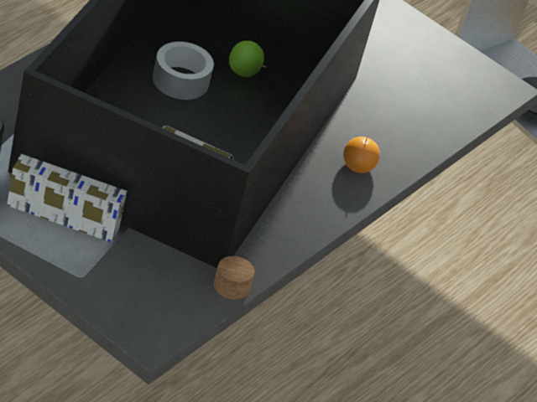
How far away from the viewer does pixel [123, 192] sit? In metres, please. Format: JSON

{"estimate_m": 3.35}

How far is the cylinder at [233, 277] to the box at [66, 198]? In metres, please. Format: JSON

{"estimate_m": 0.30}

The box at [66, 198] is how far from the camera? In metres, please. Format: JSON

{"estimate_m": 3.35}

Could you estimate how far the cylinder at [233, 277] is from the camera? In metres, please. Format: JSON

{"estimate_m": 3.33}

Which is closer: pixel [27, 343], pixel [88, 37]? Format: JSON

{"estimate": "pixel [88, 37]"}

